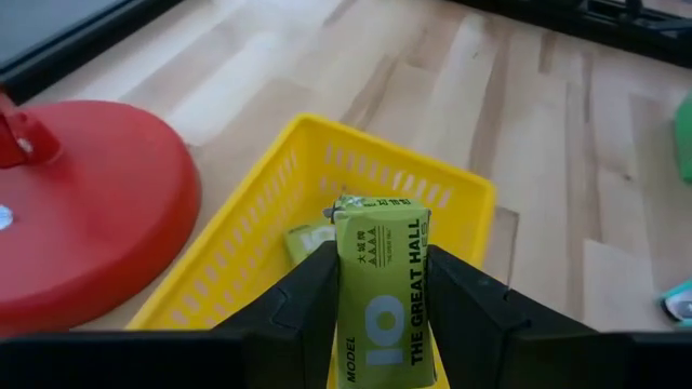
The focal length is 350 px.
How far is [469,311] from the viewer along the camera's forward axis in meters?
0.072

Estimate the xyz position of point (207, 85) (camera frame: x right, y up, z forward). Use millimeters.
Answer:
(-127, 100, 311)

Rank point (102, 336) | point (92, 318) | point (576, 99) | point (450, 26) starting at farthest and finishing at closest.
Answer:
point (450, 26)
point (576, 99)
point (92, 318)
point (102, 336)

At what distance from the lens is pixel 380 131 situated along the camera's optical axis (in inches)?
11.38

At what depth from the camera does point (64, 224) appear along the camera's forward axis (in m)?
0.190

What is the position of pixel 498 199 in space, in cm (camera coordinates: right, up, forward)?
(11.0, -0.1, 25.7)

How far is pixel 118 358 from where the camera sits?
3.6 centimetres

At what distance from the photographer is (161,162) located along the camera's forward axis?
0.735 ft

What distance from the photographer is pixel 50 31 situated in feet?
0.995

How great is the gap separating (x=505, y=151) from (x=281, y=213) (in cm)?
19.1

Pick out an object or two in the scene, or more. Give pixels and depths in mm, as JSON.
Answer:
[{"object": "yellow bin", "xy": [270, 205], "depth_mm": 195}, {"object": "small green staple box", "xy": [382, 283], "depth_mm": 96}]

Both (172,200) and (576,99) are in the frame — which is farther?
(576,99)

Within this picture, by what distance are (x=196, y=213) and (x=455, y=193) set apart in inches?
6.22

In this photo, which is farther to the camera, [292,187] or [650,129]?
[650,129]

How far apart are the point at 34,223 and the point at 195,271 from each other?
112 millimetres

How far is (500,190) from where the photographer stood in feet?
0.856

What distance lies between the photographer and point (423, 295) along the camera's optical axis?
96 millimetres

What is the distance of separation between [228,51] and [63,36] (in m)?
0.134
